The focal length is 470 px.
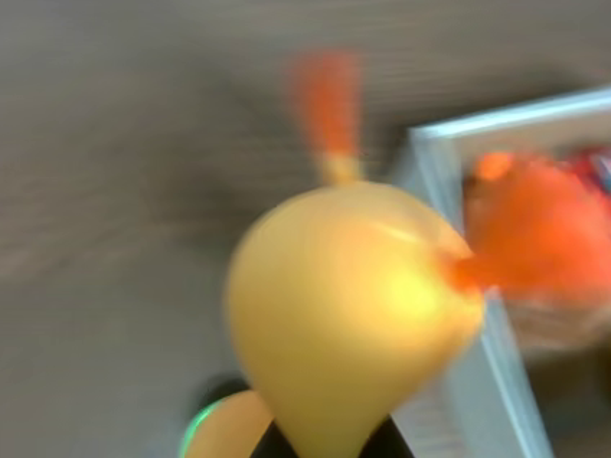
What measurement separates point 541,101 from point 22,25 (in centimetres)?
41.1

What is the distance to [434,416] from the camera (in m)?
0.299

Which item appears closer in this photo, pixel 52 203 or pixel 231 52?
pixel 52 203

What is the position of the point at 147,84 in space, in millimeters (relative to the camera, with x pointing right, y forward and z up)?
(-117, 354, 108)

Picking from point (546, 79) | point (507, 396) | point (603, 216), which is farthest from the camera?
point (546, 79)

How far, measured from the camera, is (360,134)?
355 mm

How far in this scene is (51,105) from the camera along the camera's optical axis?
0.344m

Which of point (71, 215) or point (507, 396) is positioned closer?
point (507, 396)

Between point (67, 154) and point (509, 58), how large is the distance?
355 millimetres

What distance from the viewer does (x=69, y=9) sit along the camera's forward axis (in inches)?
14.49

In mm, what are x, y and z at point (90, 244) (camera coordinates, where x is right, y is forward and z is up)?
(-143, 317, -10)

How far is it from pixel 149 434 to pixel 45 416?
63 mm

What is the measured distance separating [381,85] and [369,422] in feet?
1.094

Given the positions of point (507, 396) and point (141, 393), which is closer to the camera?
point (507, 396)

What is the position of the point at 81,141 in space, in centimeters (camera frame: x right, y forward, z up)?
(-15.8, 33.8, 6.1)

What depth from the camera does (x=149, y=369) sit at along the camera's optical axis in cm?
29.7

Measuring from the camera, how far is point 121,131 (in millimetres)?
342

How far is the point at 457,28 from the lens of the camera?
392 mm

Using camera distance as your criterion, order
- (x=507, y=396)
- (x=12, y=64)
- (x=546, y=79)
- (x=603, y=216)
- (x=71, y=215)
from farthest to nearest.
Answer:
1. (x=546, y=79)
2. (x=12, y=64)
3. (x=71, y=215)
4. (x=603, y=216)
5. (x=507, y=396)

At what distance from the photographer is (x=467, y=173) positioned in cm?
30.4

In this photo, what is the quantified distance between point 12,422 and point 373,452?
29.8 cm

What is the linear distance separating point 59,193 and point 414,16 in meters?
0.309

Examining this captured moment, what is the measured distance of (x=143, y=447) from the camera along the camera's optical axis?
0.283m
